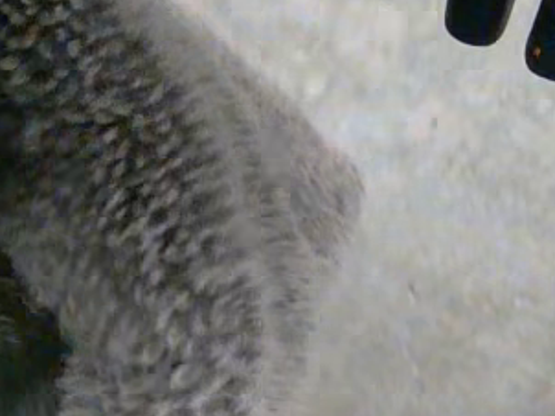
Question: I'd like the distance from the camera to the spot at pixel (293,80). Reply in plain English.
Answer: Relative to the camera, the spot at pixel (293,80) sits at a depth of 562 mm.

Question: Depth estimate for the spot at pixel (440,232), please. Reply in plain English.
Answer: The camera depth at the spot at pixel (440,232) is 650 mm.

Question: Guess how far the spot at pixel (418,265) is from the lens. Reply in plain English.
Answer: From where the picture was taken, the spot at pixel (418,265) is about 667 mm away.

Question: Do you think the spot at pixel (456,310) or the spot at pixel (482,138) is closer to the camera? Reply in plain English.
Answer: In the depth comparison of the spot at pixel (456,310) and the spot at pixel (482,138), the closer one is the spot at pixel (482,138).

